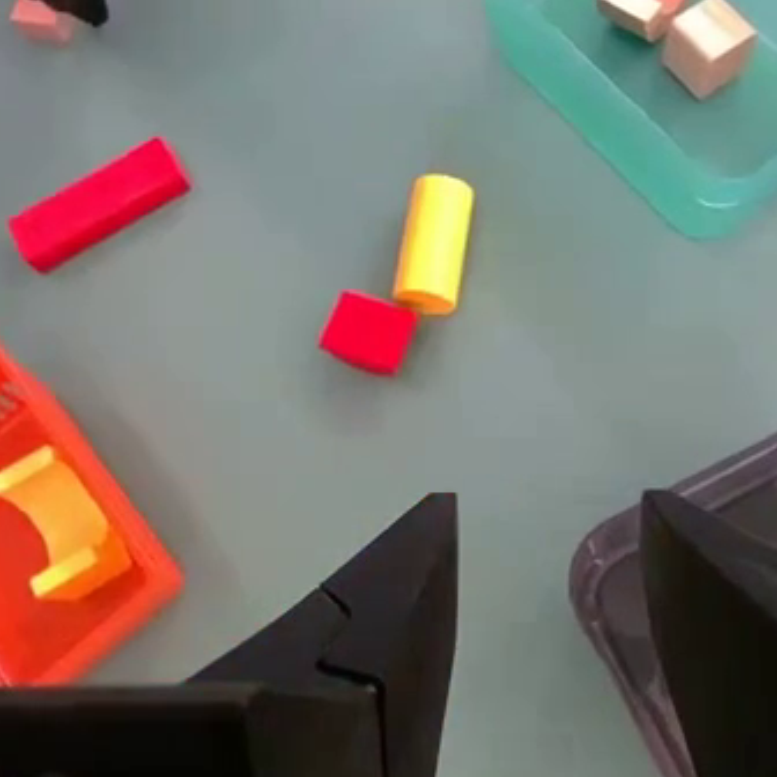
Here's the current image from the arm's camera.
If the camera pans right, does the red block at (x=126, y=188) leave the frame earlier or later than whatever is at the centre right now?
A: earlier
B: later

A: earlier

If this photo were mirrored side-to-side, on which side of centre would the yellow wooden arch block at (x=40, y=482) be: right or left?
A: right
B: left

A: right

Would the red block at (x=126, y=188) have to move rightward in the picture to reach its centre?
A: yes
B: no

A: yes

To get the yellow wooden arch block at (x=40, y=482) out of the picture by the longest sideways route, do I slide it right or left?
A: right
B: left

A: right

